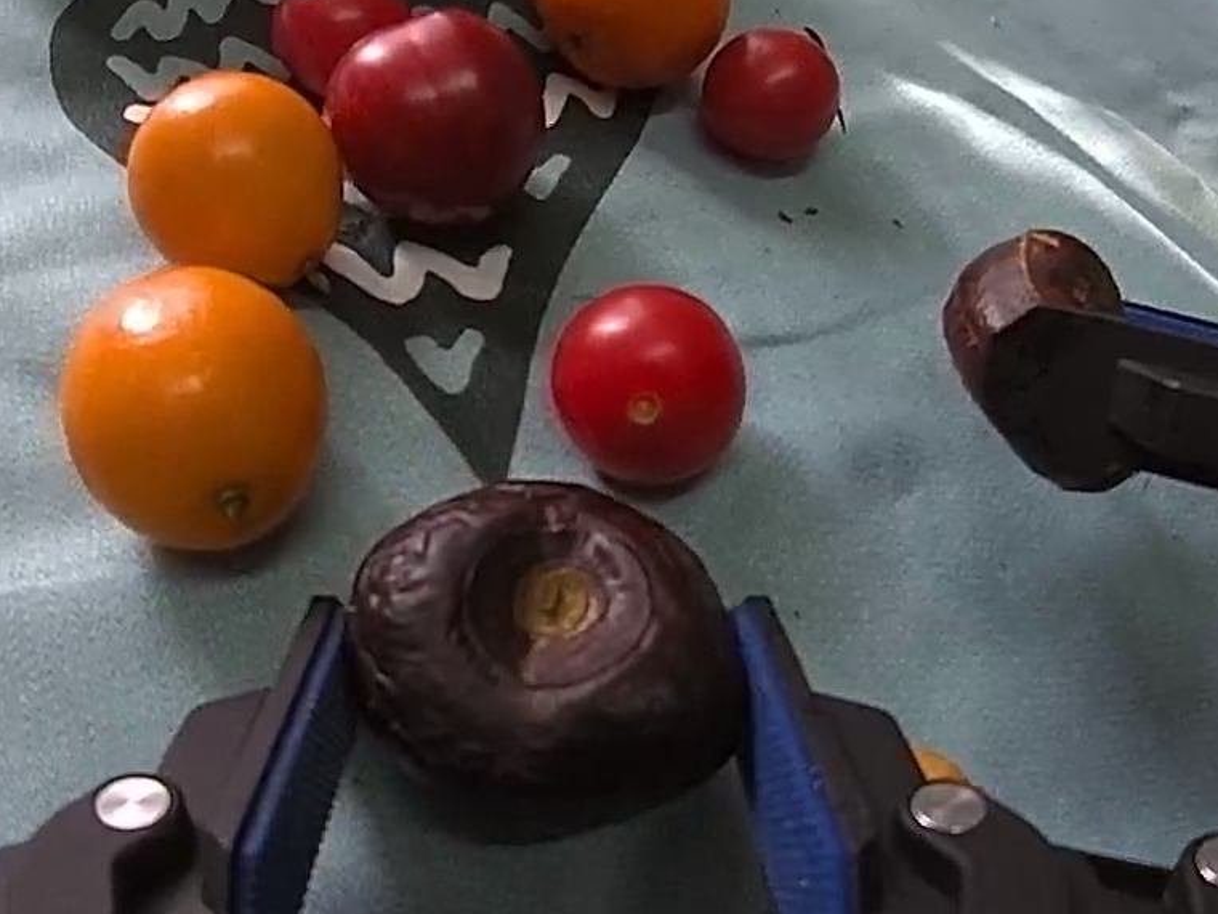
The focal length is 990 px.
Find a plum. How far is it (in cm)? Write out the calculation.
Position in the image: (431, 113)
Endpoints: (402, 23), (481, 217)
Size in the image = √((481 − 402)² + (217 − 23)²) = 209 px
Physical size ≈ 3.7 cm
Depth = focal length × physical size ÷ size in the image = 990 × 3.7 ÷ 209 = 17.5 cm
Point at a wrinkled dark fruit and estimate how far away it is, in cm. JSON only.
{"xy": [540, 672], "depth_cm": 10.4}
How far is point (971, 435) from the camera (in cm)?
17.6
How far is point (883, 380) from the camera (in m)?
0.180
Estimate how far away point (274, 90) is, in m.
0.155
